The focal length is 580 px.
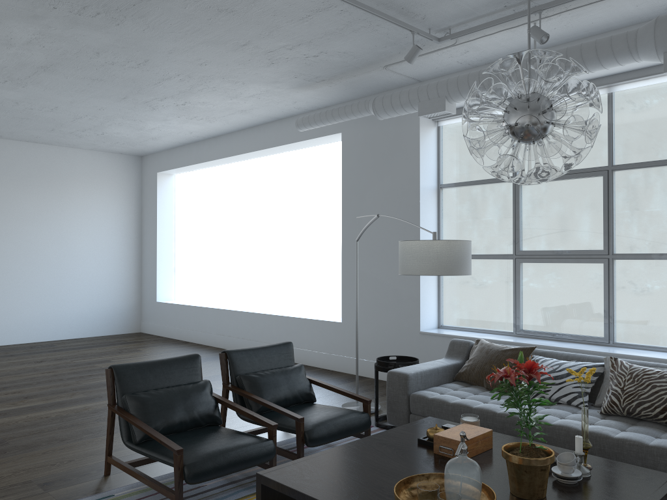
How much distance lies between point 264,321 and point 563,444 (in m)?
5.20

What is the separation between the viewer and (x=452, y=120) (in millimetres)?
6178

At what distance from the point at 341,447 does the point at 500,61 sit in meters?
1.96

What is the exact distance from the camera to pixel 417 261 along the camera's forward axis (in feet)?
10.8

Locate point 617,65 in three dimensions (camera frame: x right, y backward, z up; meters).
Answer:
(2.02, -4.11, 1.32)

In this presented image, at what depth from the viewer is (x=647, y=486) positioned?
2435 mm

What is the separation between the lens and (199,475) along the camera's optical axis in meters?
3.02

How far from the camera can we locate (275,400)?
13.4 feet

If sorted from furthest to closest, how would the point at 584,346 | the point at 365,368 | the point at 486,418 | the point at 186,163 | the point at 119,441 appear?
1. the point at 186,163
2. the point at 365,368
3. the point at 584,346
4. the point at 119,441
5. the point at 486,418

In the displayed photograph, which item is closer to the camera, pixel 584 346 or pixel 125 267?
pixel 584 346

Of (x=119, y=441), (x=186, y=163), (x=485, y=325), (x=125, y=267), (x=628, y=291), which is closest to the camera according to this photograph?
(x=119, y=441)

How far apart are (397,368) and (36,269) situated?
7315 millimetres

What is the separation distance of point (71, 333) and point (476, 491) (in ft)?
29.7

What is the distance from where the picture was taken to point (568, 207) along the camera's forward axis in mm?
17928

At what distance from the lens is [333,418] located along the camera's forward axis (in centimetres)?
378

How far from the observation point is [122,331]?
10345 millimetres

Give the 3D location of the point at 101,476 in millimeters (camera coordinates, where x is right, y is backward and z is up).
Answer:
(-1443, -3600, -1415)

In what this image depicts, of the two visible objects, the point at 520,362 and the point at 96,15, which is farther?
the point at 96,15

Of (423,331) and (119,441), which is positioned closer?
(119,441)

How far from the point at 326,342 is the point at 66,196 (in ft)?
18.0

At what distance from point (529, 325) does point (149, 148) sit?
11714mm

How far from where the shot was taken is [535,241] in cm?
1739

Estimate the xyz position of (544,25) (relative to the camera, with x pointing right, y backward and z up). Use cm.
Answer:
(169, -462, 180)
